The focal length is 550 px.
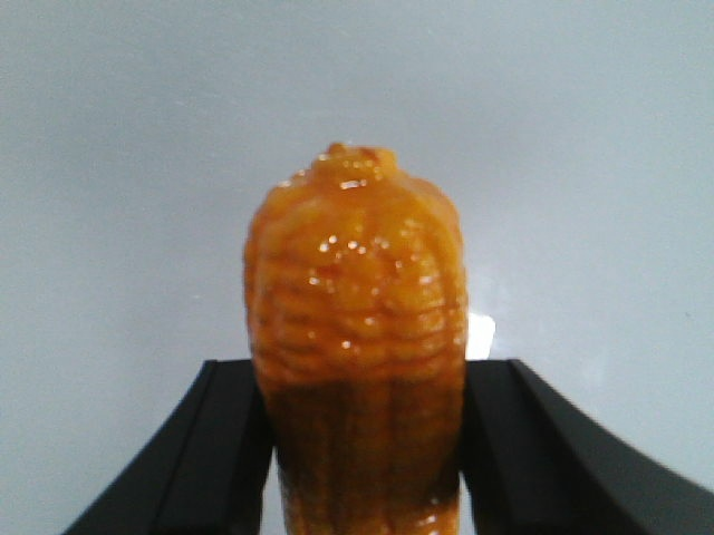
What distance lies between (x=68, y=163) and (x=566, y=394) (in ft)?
0.612

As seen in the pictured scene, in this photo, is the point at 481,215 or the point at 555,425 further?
the point at 481,215

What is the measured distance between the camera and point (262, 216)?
9.5 cm

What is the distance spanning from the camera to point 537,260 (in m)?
0.186

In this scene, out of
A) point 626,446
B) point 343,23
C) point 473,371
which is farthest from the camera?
point 343,23

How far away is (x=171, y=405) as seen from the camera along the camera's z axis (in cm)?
19.9

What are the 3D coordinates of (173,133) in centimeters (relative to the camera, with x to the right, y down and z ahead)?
(-5.8, -3.9, 17.8)

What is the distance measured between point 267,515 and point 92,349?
0.089 m

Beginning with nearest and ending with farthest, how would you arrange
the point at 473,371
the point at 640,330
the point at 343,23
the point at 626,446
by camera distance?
the point at 626,446 < the point at 473,371 < the point at 343,23 < the point at 640,330

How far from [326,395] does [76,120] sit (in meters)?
0.137

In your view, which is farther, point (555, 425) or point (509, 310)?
point (509, 310)

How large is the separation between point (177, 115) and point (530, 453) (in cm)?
14.5

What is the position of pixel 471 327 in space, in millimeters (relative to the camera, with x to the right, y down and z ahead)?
(41, 25, 190)

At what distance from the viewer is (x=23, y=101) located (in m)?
0.176

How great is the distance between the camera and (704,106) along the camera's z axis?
0.575 feet

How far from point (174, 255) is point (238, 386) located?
98 mm

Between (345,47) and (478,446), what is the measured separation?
127mm

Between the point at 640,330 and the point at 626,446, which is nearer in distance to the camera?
the point at 626,446

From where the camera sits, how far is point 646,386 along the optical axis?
196 millimetres

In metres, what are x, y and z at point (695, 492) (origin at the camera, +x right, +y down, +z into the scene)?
(0.043, 0.030, 0.069)

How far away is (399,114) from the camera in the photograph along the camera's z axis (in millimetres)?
176

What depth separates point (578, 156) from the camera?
0.179 meters

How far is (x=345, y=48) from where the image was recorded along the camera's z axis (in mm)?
172
